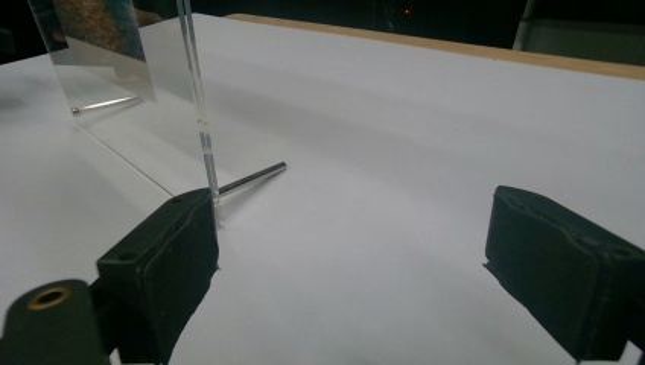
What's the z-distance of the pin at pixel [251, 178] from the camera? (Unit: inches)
8.8 in.
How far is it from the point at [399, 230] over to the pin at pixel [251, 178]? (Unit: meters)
0.103 m.
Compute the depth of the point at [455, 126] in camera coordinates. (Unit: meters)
0.267 m.
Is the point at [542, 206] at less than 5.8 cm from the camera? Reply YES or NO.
NO.
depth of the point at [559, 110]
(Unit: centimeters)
27.8 cm.
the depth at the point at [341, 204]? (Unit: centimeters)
20.6 cm.
